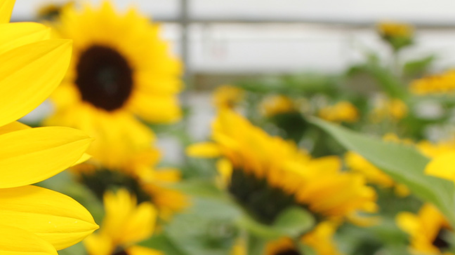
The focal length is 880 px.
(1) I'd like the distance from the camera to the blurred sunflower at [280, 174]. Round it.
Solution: roughly 0.63 meters
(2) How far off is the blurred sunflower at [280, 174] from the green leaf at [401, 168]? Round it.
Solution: roughly 0.22 meters
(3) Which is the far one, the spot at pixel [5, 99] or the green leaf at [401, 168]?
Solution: the green leaf at [401, 168]
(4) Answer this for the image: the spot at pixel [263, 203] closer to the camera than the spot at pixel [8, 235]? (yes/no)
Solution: no
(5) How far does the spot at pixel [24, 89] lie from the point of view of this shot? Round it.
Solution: roughly 0.26 meters
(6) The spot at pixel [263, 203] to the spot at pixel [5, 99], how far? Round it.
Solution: roughly 0.41 meters
